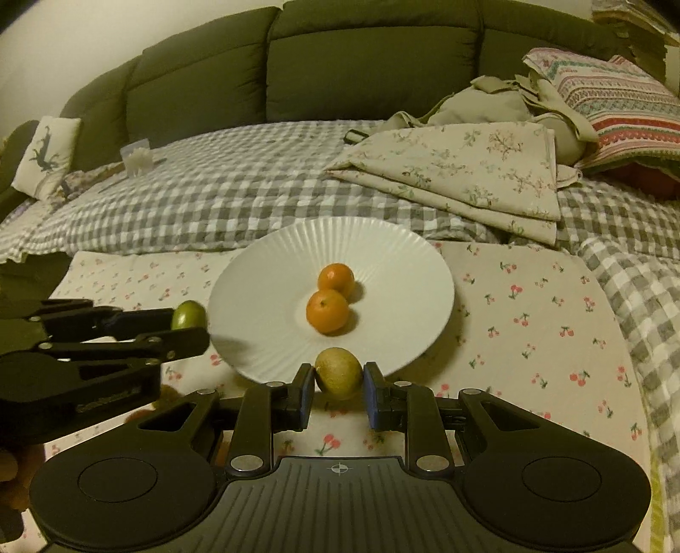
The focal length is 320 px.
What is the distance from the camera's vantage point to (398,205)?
1.183 ft

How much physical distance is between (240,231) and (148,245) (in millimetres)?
165

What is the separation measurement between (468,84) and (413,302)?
656mm

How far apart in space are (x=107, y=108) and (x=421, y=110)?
3.717 feet

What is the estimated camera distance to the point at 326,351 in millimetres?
143

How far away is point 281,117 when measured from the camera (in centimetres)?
76.5

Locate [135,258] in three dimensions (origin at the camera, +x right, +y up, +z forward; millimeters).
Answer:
(-320, 57, 419)

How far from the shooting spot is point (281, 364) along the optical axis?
0.228 meters

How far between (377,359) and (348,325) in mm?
65

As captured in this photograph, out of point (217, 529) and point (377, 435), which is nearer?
point (217, 529)

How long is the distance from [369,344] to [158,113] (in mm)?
1055

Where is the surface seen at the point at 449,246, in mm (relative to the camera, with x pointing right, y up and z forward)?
(113, 51, 316)

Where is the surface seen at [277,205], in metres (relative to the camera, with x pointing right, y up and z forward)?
(-0.080, 0.112, 0.382)

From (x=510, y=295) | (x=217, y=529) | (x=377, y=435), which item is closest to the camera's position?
(x=217, y=529)

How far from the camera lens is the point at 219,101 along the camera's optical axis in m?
0.757

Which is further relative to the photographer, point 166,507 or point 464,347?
point 464,347

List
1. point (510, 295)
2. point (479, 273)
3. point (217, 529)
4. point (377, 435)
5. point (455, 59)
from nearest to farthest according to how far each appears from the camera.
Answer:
point (217, 529), point (377, 435), point (510, 295), point (479, 273), point (455, 59)

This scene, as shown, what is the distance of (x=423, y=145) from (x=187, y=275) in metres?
0.398

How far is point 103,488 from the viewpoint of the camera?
39mm

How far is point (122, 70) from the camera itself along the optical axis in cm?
79.1

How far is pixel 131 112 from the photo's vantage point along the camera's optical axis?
0.821 meters

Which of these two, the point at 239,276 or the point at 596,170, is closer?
the point at 239,276

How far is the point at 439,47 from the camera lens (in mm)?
573
